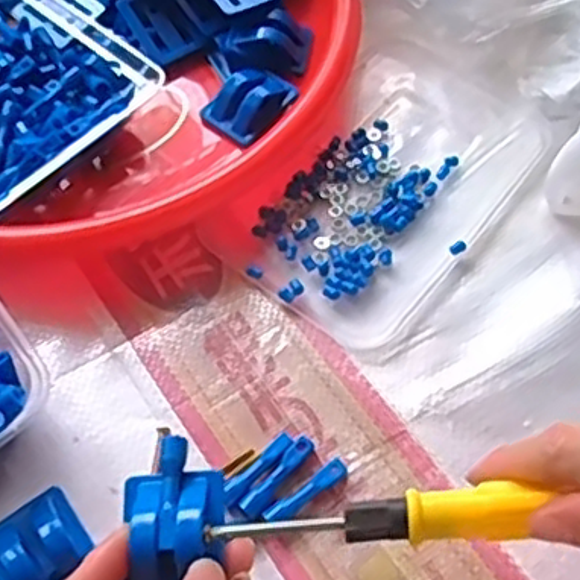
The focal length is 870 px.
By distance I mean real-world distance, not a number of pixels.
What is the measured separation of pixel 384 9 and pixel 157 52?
130 millimetres

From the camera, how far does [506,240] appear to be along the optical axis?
421 millimetres

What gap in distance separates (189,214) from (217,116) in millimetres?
59

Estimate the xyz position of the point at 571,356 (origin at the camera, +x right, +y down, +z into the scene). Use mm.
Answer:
(126, 29, 383)

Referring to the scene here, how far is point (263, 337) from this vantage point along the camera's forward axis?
0.400 metres

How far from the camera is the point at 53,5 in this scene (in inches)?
18.41

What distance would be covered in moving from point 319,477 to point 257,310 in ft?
0.283

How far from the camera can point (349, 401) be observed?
0.381m

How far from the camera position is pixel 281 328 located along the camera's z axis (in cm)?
40.1

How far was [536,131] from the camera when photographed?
44.6 cm

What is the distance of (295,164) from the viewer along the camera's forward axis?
0.436 metres

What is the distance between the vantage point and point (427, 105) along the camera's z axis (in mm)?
459

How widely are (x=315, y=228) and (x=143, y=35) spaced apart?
6.02 inches

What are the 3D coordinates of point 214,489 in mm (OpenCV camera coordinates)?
(-25, 68, 317)

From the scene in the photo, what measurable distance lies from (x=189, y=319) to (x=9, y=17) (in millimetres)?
212

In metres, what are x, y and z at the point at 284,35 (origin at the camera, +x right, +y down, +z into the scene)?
(-0.003, -0.136, 0.457)

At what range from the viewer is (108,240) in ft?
1.404

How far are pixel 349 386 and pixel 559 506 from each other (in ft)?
0.403
